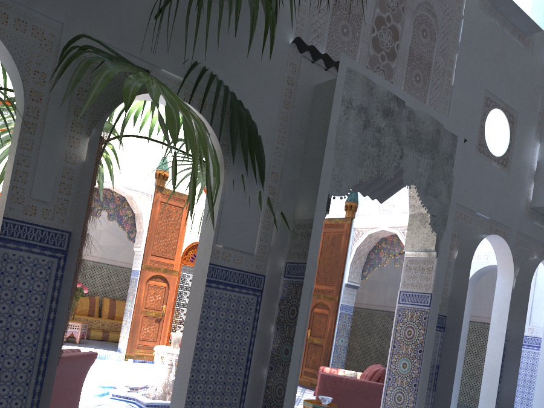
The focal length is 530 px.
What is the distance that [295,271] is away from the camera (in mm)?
3060

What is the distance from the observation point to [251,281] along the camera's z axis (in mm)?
2992

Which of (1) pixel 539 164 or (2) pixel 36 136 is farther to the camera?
(1) pixel 539 164

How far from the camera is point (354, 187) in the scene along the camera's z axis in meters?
4.55

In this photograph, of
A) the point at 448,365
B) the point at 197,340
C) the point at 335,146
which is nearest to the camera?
the point at 197,340

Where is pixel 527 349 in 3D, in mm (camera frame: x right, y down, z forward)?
(2569, 1452, 5161)

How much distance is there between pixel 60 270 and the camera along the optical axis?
7.76ft

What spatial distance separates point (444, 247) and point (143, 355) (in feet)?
16.7

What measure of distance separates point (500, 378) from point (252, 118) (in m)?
3.31

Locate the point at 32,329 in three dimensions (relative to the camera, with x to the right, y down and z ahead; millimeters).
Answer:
(-1050, 548, 2268)

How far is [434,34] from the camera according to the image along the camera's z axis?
4.14 m

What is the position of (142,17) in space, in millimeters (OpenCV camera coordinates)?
(-620, -880, 2710)

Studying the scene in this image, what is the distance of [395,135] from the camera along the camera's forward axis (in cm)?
337

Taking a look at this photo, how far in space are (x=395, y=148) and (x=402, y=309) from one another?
3.75 feet

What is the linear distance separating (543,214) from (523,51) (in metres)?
1.47

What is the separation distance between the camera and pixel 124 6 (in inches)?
105

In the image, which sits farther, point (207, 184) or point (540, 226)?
point (540, 226)

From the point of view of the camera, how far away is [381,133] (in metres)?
3.29

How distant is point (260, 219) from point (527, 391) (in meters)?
3.70

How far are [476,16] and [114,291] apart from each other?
292 inches

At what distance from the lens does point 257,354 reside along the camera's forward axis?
118 inches

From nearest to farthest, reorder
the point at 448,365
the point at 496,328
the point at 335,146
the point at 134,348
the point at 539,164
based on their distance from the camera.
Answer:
the point at 335,146
the point at 448,365
the point at 496,328
the point at 539,164
the point at 134,348

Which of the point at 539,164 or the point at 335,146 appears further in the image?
the point at 539,164
